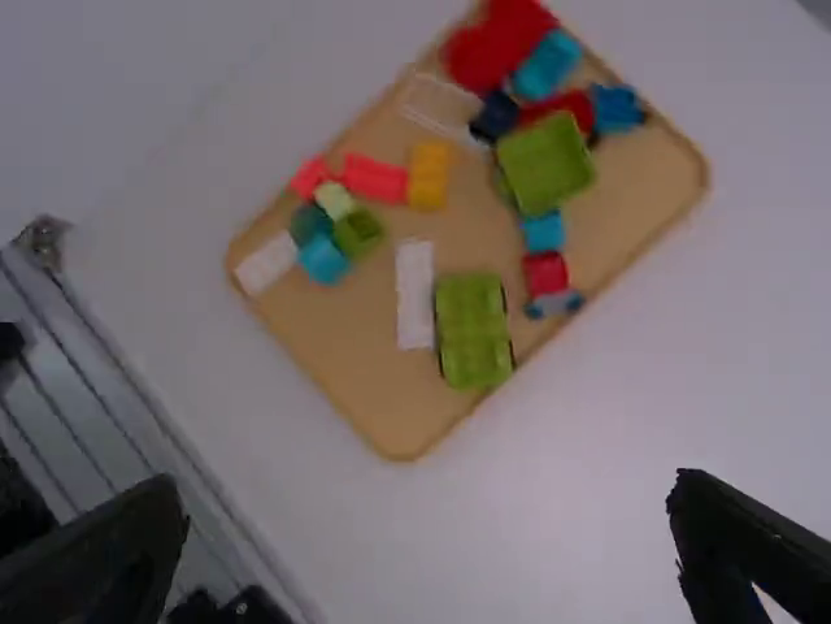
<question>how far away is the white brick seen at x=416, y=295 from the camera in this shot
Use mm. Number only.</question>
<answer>452</answer>
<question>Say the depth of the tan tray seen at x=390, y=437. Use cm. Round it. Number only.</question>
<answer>45</answer>
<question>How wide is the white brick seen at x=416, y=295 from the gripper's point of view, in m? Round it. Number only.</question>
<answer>0.03</answer>
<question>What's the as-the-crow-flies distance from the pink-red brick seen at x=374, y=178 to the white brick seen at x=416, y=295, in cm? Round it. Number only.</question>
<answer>11</answer>
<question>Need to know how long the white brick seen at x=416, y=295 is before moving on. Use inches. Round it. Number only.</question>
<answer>4</answer>
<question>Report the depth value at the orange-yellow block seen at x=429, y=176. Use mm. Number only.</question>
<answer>442</answer>
